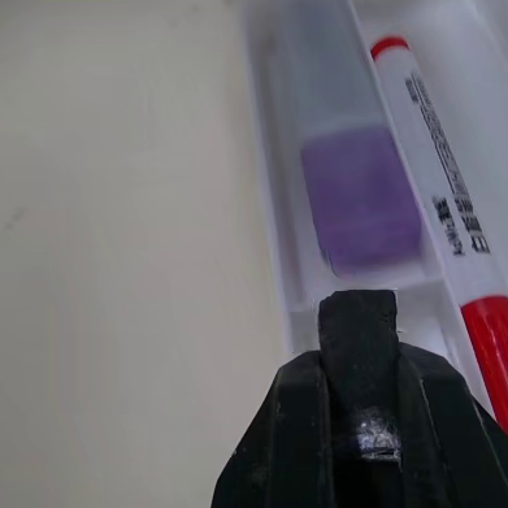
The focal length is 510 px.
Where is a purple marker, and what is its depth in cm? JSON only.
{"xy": [357, 199], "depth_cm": 13.2}
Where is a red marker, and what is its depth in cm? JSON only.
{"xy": [451, 230], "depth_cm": 13.2}
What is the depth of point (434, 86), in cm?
17.1
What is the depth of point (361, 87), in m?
0.148
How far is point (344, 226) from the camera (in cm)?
13.1
